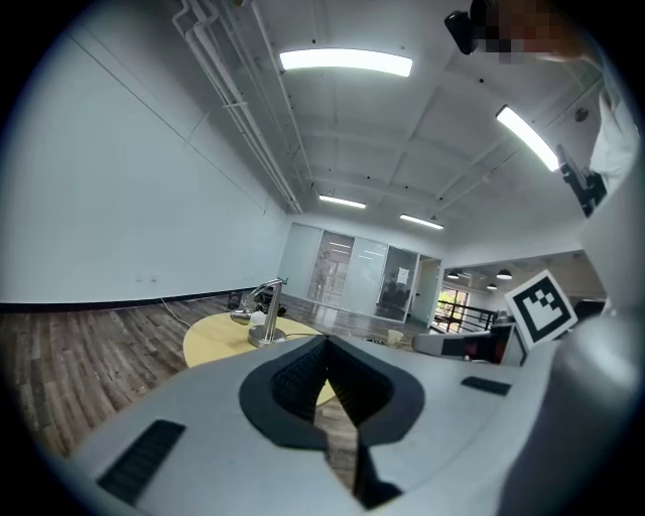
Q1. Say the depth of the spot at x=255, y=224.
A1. 11.3 ft

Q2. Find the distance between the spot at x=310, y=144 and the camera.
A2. 10.2 ft

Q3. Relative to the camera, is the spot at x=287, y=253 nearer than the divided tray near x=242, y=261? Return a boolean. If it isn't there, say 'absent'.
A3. absent

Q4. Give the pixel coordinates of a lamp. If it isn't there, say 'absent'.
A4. x=268, y=315

